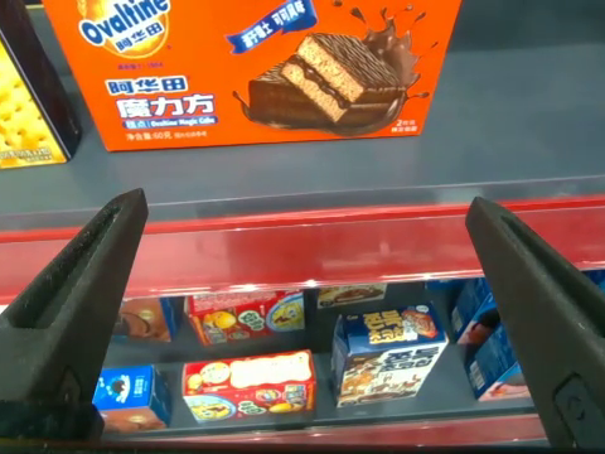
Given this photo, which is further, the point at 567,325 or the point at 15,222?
the point at 15,222

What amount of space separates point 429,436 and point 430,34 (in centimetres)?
47.2

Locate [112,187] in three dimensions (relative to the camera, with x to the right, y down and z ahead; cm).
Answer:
(-9.9, -2.1, 20.8)

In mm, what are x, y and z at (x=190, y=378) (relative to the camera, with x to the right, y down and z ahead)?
(-127, 173, 460)

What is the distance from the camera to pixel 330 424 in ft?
1.655

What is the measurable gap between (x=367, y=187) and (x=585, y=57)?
0.670ft

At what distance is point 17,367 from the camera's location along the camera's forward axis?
0.222 feet

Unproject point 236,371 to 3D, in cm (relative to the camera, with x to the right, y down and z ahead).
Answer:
(-7.5, 16.4, 46.3)

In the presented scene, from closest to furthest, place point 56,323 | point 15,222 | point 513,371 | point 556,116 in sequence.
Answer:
point 56,323 < point 15,222 < point 556,116 < point 513,371

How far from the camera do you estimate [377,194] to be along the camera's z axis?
215mm

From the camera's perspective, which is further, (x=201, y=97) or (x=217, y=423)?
(x=217, y=423)

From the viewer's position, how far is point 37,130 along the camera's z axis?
203 millimetres

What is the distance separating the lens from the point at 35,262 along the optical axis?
0.622 feet

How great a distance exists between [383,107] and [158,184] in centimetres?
12.5

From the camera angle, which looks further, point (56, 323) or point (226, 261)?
point (226, 261)

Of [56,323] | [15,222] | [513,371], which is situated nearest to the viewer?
[56,323]

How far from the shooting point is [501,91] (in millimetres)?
270

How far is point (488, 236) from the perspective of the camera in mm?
116

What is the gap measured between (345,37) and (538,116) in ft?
0.457

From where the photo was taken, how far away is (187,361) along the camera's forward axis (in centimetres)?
55.8

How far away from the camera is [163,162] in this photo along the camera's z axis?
0.221 m

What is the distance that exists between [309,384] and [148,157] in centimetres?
33.8

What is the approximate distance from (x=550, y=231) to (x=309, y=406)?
1.238ft
